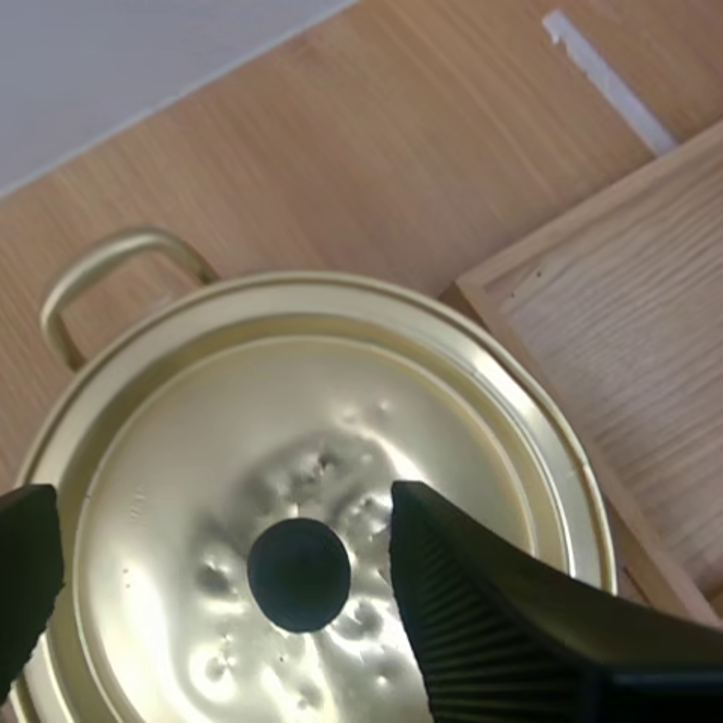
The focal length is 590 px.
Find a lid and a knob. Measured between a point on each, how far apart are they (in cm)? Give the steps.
Lid: at (321, 499), depth ≈ 16.5 cm
Knob: at (302, 573), depth ≈ 13.8 cm
Gap across the image ≈ 1.3 cm
Depth gap = 16.5 - 13.8 = 2.7 cm
Total distance = sqrt(gap across the image^2 + depth gap^2) = sqrt(1.3^2 + 2.7^2) = 3.0 cm
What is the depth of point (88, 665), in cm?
16.3
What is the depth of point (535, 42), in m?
0.281
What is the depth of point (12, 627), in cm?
9.6
